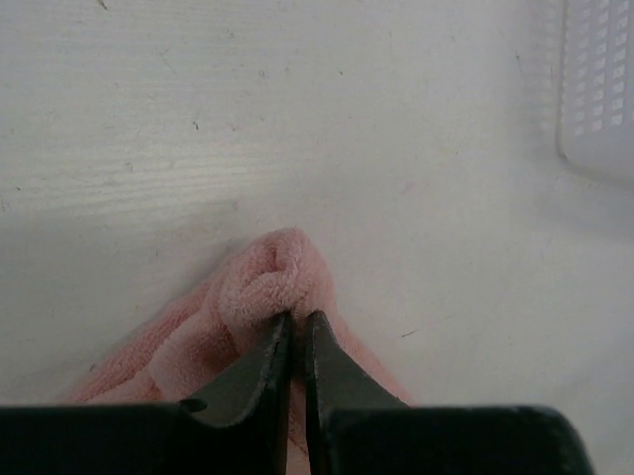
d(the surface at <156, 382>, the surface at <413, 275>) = 14.9 cm
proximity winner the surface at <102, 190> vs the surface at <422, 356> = the surface at <102, 190>
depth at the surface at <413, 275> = 24.0 cm
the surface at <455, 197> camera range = 25.8 cm
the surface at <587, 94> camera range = 28.7 cm
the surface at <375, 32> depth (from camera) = 22.5 cm
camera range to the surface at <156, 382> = 14.8 cm
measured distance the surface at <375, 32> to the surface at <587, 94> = 16.9 cm
